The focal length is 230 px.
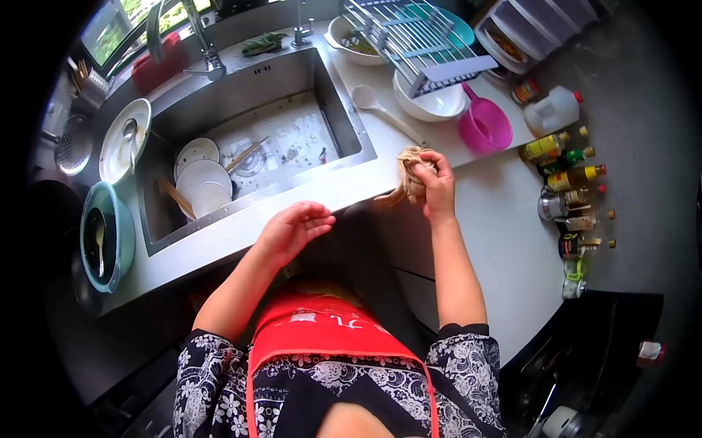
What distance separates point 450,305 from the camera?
13.58 inches

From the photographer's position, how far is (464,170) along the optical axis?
62.8 centimetres

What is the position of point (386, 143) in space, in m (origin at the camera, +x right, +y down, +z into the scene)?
(0.029, -0.161, 0.470)

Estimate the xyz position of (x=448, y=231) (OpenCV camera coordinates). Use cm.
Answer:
(12.6, 2.3, 36.4)

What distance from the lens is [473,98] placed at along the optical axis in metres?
0.462

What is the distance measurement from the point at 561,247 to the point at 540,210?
0.208 metres

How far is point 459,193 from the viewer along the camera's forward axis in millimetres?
641

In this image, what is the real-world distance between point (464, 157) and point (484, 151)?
5.5cm

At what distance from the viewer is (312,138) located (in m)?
0.633

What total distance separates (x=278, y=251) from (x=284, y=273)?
926 mm

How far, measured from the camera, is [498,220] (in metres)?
0.648

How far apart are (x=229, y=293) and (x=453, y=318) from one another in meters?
0.369

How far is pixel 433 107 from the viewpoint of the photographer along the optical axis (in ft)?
1.598

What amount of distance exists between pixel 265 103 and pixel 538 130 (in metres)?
0.918

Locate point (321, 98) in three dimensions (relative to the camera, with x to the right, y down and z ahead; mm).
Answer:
(-162, -372, 616)

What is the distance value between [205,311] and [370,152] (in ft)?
1.451

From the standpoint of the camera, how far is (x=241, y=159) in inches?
22.98

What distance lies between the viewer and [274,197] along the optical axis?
0.412 meters
